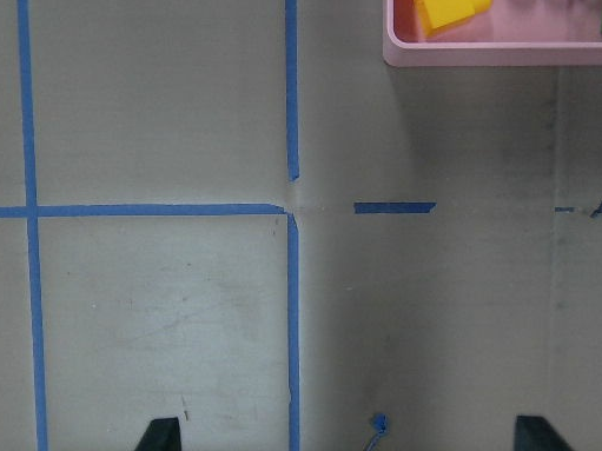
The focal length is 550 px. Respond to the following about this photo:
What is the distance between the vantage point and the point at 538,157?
1.604ft

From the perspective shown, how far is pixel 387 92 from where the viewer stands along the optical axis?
48.8cm

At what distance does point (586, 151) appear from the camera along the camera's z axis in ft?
1.599

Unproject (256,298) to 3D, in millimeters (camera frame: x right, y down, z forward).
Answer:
(-41, 68, 507)

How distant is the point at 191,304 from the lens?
509 millimetres

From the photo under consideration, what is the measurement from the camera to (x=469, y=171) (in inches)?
19.36

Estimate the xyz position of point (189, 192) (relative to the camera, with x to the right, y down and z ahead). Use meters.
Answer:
(-0.102, -0.030, 0.501)

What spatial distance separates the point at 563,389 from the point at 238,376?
0.304 metres

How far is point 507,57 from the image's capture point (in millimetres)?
428

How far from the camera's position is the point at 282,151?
495 millimetres

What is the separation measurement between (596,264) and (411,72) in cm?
24.3

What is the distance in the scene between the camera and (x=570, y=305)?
49.9 centimetres

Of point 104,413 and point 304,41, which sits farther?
point 104,413

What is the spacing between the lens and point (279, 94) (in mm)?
491

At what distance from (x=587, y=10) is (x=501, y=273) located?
244 millimetres

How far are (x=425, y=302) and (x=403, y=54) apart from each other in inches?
8.72

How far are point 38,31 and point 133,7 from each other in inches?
3.50

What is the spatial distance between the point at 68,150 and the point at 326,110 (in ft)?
0.778

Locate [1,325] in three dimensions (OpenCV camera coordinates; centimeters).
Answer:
(-28.0, 9.4, 51.5)
